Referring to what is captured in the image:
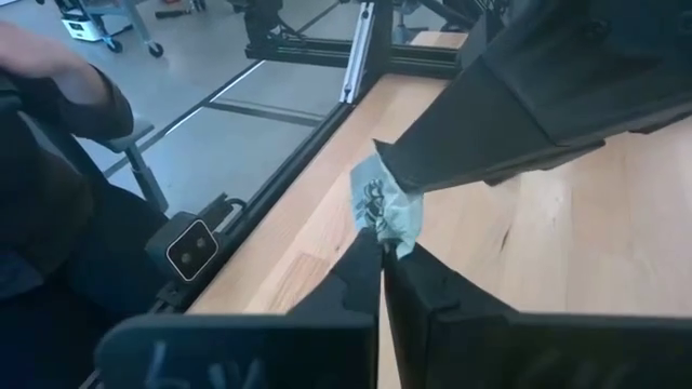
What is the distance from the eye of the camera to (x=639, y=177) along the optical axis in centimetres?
34.3

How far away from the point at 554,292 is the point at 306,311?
27.4 centimetres

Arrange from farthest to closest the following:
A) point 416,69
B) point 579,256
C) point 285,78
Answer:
point 285,78
point 416,69
point 579,256

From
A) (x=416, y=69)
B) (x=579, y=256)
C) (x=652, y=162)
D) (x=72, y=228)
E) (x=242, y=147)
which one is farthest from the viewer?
(x=242, y=147)

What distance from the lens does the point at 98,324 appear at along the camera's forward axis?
60.8 cm

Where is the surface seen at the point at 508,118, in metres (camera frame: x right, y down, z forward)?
(0.036, -0.017, 0.078)

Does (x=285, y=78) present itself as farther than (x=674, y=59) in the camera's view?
Yes

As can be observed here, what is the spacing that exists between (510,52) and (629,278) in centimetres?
28.5

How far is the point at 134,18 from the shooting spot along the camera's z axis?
3.234 m

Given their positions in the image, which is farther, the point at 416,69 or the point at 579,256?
the point at 416,69

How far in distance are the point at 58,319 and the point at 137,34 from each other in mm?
3882

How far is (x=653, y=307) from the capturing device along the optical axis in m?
0.251

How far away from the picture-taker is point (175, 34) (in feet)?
11.856

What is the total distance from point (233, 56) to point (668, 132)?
10.040ft

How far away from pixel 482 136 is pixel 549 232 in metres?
0.276

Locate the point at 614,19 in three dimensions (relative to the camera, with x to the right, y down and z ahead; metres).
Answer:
(0.055, -0.036, 0.071)

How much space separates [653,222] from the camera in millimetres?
304

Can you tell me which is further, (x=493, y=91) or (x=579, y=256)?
(x=579, y=256)

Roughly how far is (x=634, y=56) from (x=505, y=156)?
0.030m

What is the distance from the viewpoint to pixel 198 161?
187.3 cm

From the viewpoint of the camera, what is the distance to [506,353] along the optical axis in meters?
0.039

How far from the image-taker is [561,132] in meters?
0.075

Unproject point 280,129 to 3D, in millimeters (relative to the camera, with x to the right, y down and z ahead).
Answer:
(-371, -368, 2002)
